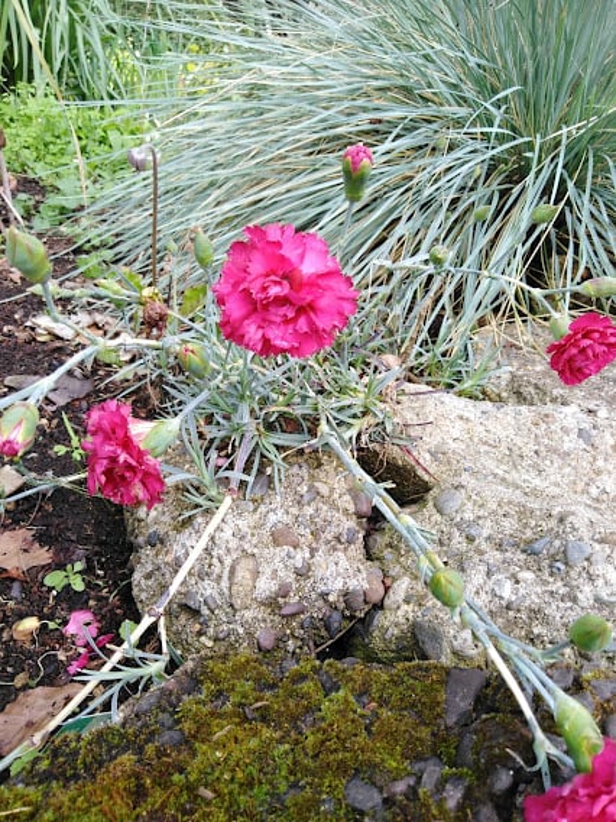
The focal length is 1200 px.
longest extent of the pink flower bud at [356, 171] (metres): 0.025
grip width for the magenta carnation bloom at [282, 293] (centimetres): 5.3
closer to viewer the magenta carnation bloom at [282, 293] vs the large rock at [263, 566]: magenta carnation bloom
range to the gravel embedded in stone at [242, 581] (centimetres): 55.7
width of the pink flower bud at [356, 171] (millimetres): 11
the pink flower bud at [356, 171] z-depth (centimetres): 51.6
